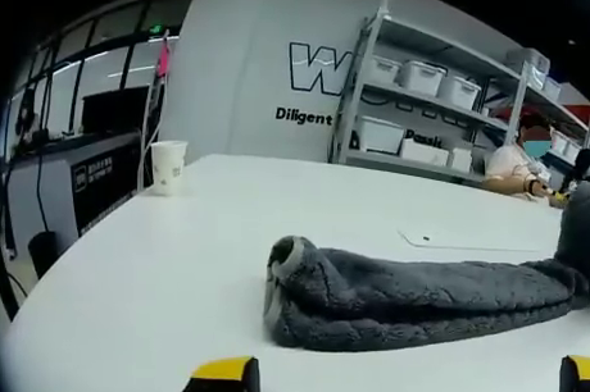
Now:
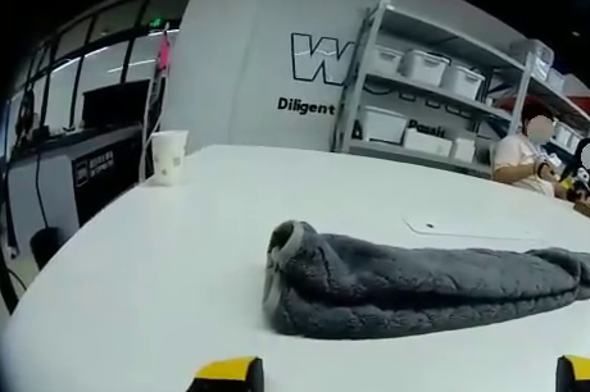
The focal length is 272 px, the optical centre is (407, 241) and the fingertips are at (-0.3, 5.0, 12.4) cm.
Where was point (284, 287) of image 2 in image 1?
[284, 301]
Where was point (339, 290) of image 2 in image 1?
[338, 304]
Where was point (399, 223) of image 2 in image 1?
[396, 236]
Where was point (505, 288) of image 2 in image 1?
[500, 301]
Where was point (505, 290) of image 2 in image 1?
[500, 302]
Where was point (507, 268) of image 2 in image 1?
[502, 280]
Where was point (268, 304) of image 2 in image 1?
[269, 317]
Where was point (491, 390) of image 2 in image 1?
out of view
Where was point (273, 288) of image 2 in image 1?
[274, 302]
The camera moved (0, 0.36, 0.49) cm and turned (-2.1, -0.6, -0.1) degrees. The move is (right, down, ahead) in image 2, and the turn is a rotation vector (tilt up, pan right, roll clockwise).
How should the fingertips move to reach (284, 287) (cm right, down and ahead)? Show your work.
Same point in image 1: (284, 301)
Lens distortion: too large to triangulate
Depth ≈ 15.5 cm
Right of the camera ≈ -7.6 cm
Down from the camera ≈ 2.9 cm
From the fingertips = (right, down, depth) − fingertips = (-7.6, 2.9, 15.5) − (-0.3, 5.0, 12.4) = (-7.3, -2.1, 3.1) cm
Between the fingers? no
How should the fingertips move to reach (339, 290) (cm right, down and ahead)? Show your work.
Same point in image 1: (338, 304)
Lens distortion: small
Without the rotation = (338, 304) rotated by (2.1, 0.6, 0.1) degrees = (341, 293)
Disparity in y = 293 − 290 = 3 px, too small to triangulate
Depth ≈ 16.6 cm
Right of the camera ≈ -4.3 cm
Down from the camera ≈ 3.1 cm
From the fingertips = (right, down, depth) − fingertips = (-4.3, 3.1, 16.6) − (-0.3, 5.0, 12.4) = (-4.0, -1.9, 4.2) cm
Between the fingers? no
